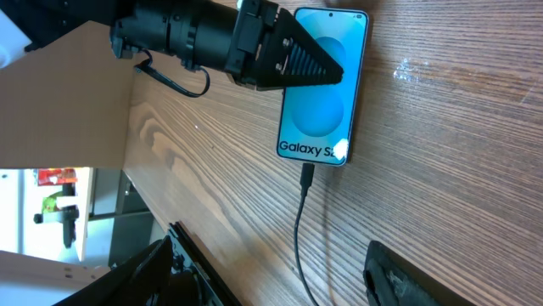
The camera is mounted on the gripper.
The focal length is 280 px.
Along the tool axis, the phone sits beyond the tool tip by 18.5 centimetres.
Seen from the wrist camera, the phone is offset from the fingertips by 4.6 centimetres right.
